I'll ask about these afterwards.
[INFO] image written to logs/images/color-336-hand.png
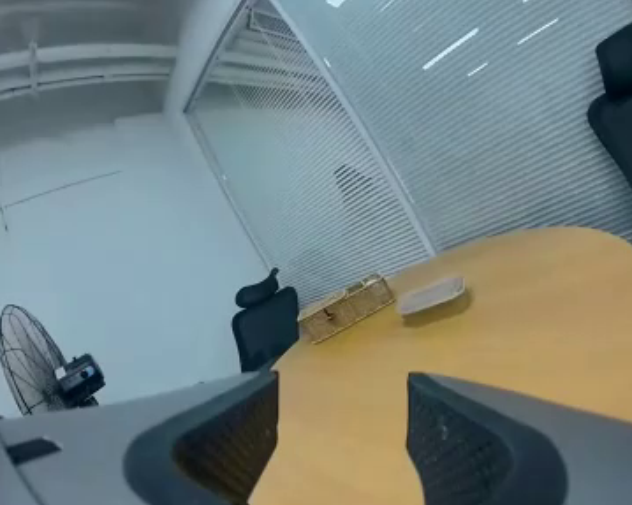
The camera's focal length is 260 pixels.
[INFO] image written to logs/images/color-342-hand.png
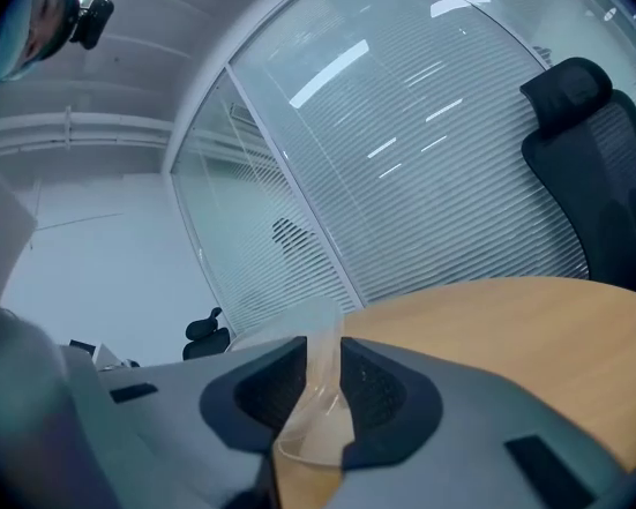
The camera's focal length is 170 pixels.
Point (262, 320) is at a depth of 1.05 m.
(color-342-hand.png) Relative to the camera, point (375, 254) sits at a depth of 0.63 m.
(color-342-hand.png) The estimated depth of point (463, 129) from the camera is 0.38 m.
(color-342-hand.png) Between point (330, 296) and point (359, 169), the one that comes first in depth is point (359, 169).
